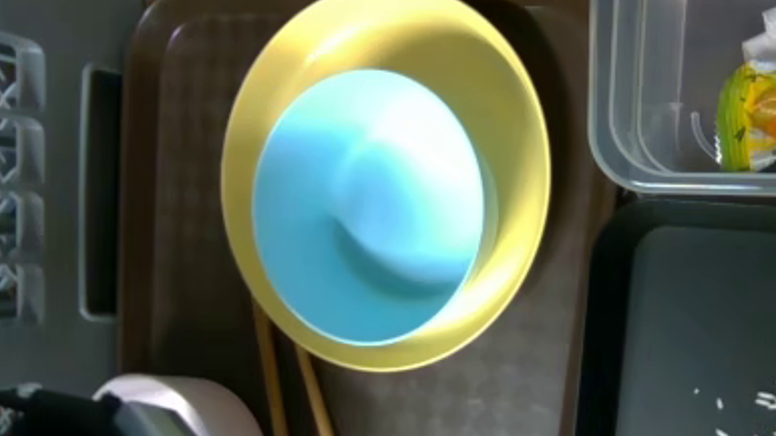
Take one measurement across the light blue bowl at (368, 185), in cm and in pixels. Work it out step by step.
Real size ≈ 12.1 cm
Edge pixels: (368, 71), (368, 344)
Size in pixels = 344 − 71 = 273 px
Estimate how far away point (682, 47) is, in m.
0.272
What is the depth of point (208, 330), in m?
0.392
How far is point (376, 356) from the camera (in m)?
0.331
